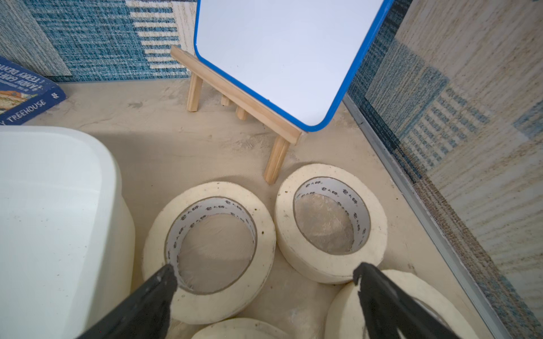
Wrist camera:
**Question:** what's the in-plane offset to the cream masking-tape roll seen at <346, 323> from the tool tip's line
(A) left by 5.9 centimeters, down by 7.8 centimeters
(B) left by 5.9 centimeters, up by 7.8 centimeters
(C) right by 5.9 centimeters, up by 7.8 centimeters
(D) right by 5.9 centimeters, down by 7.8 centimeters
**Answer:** (D)

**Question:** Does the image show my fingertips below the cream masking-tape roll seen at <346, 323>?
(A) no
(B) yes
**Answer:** (A)

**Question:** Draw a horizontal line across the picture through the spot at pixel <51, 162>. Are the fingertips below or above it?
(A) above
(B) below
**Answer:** (B)

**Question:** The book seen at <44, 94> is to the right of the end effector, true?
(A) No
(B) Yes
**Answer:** (A)

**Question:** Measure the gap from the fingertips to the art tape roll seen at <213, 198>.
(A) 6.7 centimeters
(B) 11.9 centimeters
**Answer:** (B)

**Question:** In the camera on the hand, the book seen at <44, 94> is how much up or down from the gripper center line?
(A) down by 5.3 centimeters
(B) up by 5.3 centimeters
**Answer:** (B)

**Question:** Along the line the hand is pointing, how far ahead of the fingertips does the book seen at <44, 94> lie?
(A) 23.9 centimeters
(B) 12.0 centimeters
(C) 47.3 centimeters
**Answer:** (A)

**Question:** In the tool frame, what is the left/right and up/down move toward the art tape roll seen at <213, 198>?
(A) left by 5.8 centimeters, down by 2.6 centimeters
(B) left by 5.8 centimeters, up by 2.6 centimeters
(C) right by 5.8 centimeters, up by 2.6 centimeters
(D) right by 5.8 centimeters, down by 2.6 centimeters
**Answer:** (A)

